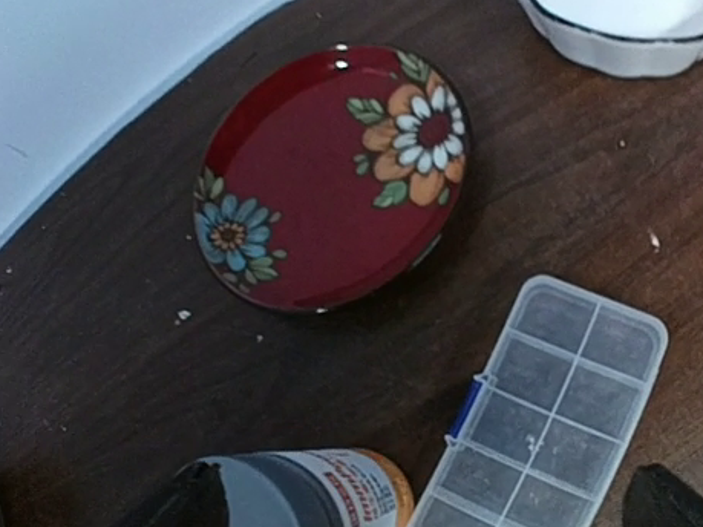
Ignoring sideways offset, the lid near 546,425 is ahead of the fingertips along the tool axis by 8.0 cm.
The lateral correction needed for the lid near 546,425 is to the right.
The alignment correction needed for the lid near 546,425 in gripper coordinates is 4.7 cm to the right and 6.1 cm down.
